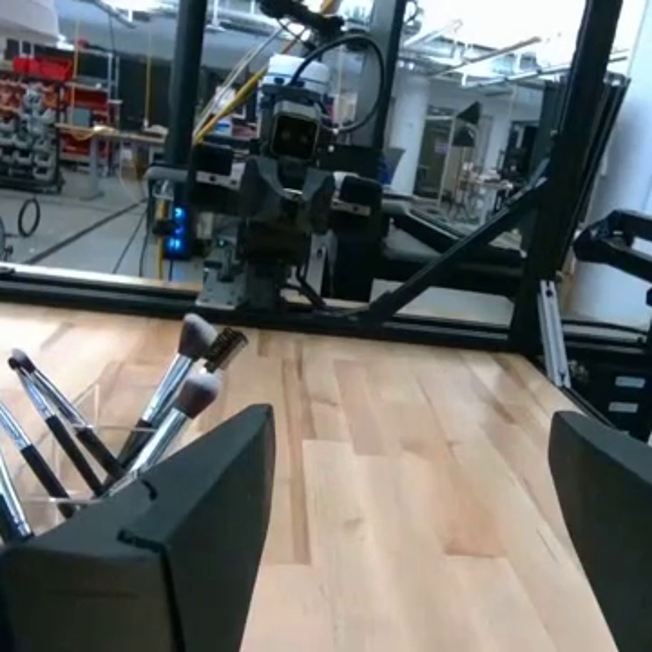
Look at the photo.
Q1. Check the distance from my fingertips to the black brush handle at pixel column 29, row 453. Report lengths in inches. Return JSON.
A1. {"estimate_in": 9.1}

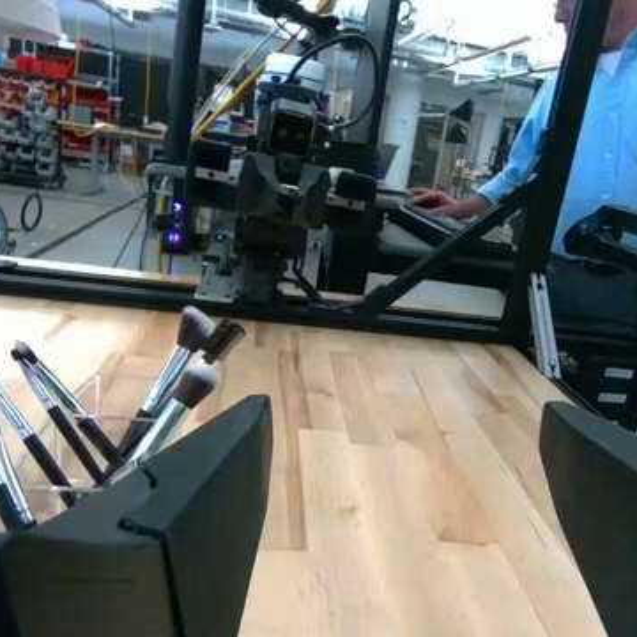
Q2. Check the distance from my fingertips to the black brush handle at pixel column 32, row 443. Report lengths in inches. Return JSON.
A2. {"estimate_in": 9.2}

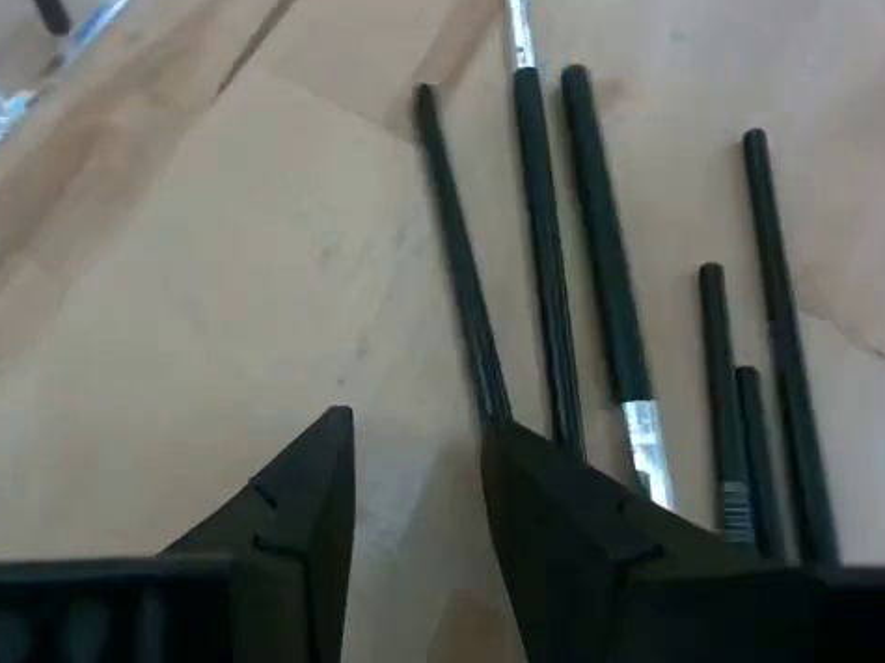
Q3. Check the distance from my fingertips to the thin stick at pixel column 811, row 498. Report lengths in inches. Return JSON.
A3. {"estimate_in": 3.2}

